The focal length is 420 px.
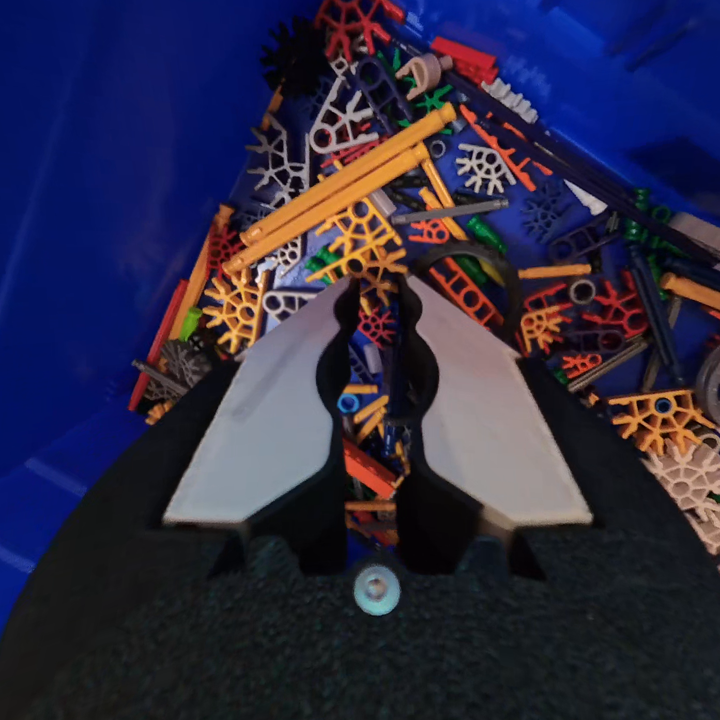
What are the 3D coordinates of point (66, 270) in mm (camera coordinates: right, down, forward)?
(-77, -25, 114)

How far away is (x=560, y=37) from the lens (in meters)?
0.087

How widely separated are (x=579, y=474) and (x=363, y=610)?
0.041 meters

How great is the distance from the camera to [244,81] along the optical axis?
122 mm

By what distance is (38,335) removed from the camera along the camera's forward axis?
0.122 m

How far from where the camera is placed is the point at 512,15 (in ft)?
0.296

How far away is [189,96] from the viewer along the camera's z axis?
0.110 metres

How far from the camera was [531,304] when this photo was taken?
0.152 metres

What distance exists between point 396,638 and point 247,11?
14.1 cm

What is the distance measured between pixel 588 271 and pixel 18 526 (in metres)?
0.202

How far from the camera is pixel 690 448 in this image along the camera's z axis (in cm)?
15.4

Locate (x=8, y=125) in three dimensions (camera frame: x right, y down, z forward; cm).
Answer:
(-6.5, -4.4, 7.8)

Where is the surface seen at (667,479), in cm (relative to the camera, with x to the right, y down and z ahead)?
(12.1, 4.6, 16.0)

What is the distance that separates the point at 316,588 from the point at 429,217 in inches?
4.81

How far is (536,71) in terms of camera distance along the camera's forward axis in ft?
0.346

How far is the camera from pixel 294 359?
0.317ft

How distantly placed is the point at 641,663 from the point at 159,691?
5.1 cm
